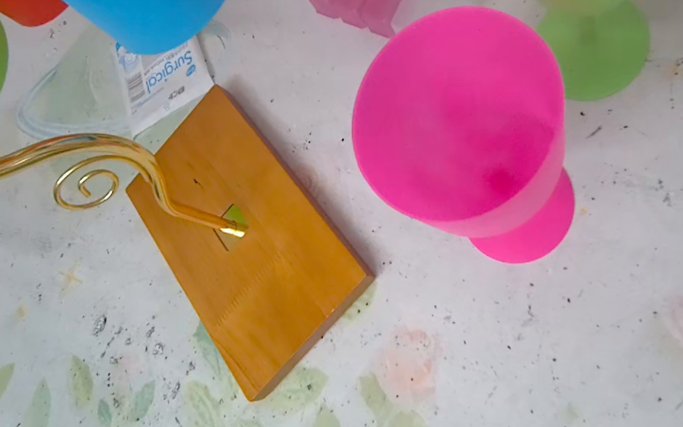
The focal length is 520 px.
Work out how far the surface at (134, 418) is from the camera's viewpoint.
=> About 448 mm.
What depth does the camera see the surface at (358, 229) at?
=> About 387 mm.
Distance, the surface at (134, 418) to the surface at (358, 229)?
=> About 236 mm.
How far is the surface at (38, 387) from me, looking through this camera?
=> About 499 mm.
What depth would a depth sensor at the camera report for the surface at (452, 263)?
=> About 351 mm.
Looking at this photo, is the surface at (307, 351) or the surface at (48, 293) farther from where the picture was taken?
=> The surface at (48, 293).
